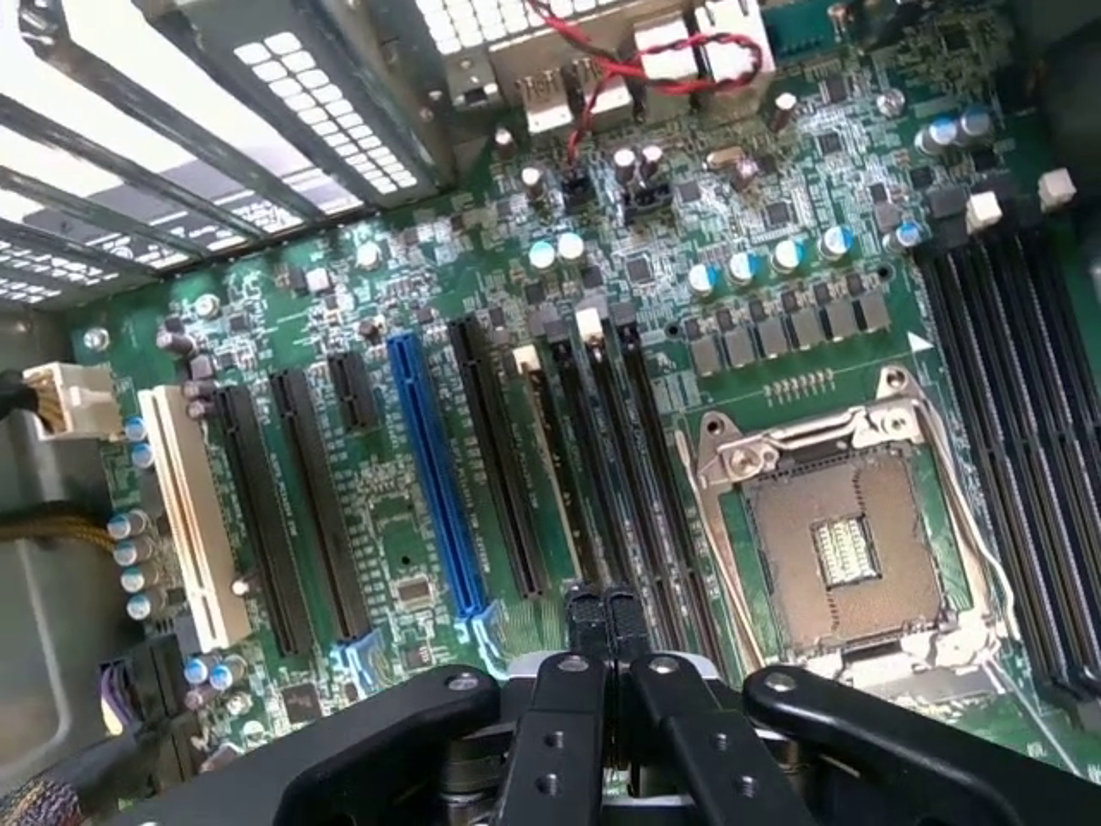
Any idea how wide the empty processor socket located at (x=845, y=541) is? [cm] about 4.8 cm
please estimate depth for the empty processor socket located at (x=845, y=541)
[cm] about 20.7 cm
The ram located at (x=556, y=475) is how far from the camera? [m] about 0.214 m
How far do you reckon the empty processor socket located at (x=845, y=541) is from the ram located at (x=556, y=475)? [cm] about 9.1 cm
